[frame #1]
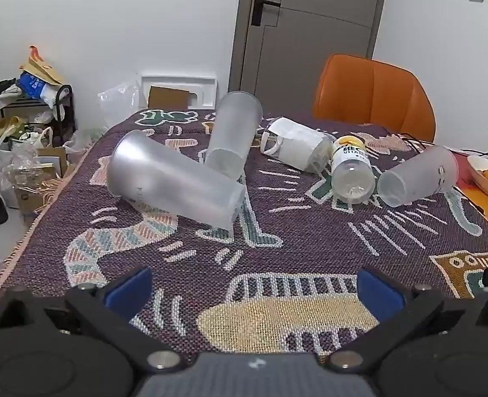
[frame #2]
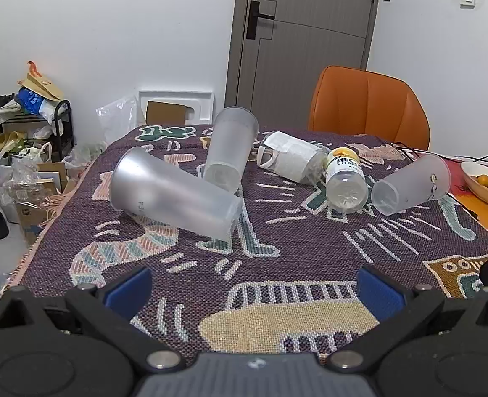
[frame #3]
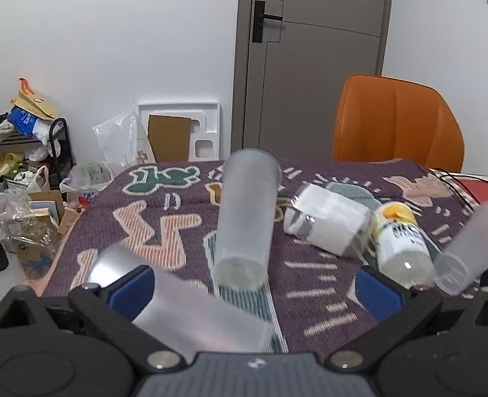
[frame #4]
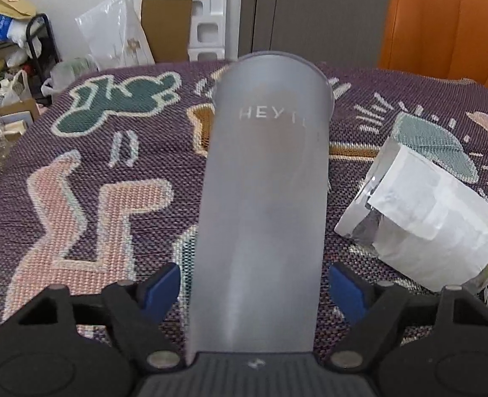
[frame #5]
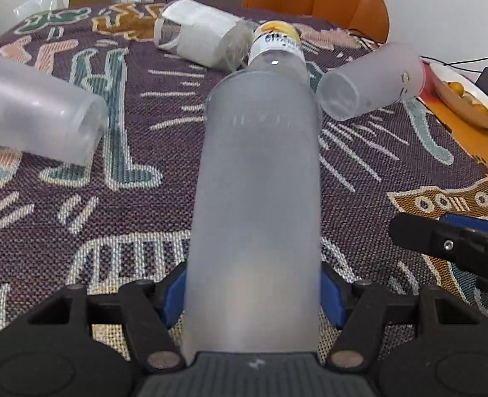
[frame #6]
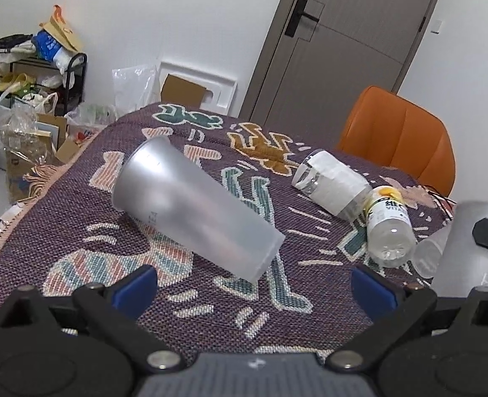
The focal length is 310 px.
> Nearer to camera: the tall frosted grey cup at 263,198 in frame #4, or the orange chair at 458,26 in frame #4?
the tall frosted grey cup
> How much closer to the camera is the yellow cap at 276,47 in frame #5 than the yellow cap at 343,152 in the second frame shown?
8.6 inches
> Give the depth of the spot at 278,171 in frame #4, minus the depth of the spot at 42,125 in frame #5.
-1.8 inches
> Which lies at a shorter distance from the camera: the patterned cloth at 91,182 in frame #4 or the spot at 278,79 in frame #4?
the spot at 278,79 in frame #4
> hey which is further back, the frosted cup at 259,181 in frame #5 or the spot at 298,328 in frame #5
the frosted cup at 259,181 in frame #5
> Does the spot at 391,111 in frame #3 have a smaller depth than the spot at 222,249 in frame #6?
no
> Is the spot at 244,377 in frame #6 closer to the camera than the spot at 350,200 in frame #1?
yes
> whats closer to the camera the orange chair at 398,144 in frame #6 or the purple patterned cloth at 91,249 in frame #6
the purple patterned cloth
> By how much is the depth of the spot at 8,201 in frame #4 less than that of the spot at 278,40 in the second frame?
57.8 inches
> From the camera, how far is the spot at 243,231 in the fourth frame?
~5.0 inches
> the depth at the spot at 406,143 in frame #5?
~13.1 inches
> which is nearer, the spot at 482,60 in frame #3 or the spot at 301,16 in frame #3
the spot at 482,60 in frame #3
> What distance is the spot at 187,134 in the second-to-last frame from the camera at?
~10.2 inches
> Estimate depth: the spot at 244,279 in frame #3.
~12.1 inches
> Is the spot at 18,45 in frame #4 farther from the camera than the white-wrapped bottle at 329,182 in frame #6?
yes
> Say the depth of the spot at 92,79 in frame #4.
~12.0 inches
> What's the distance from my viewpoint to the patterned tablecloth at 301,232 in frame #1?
~14.4 inches
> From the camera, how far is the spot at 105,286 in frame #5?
~6.4 inches
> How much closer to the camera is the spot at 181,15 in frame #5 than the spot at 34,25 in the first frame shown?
42.8 inches
